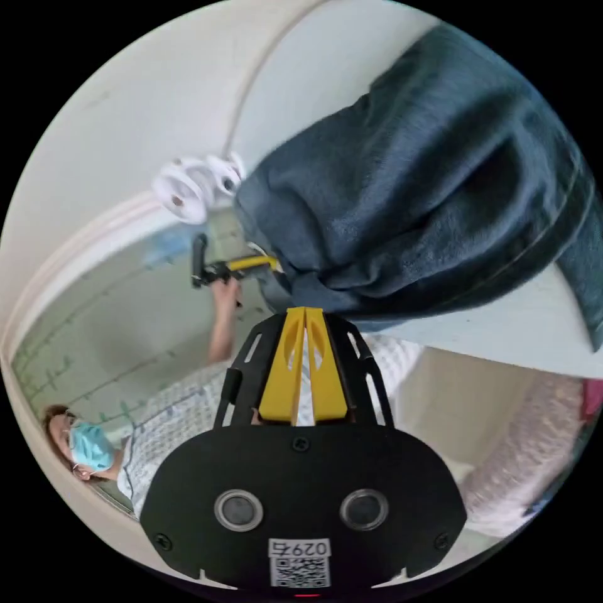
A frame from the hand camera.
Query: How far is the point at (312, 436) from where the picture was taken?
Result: 4.6 cm.
